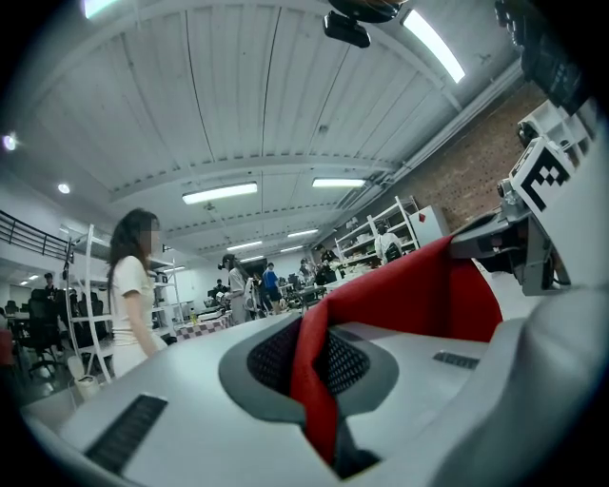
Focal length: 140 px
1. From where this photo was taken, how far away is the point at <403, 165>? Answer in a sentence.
The camera sees the point at <403, 165> at a depth of 2601 millimeters.
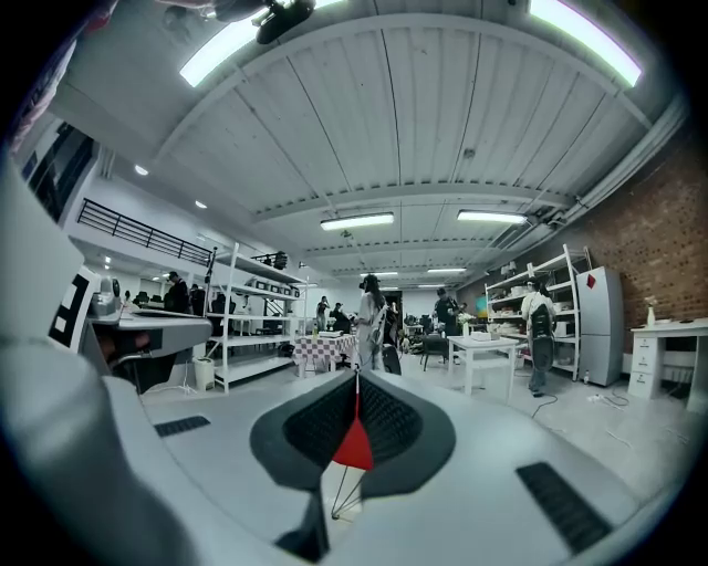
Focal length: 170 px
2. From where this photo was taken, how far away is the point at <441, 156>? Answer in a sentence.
The camera sees the point at <441, 156> at a depth of 1646 millimeters.
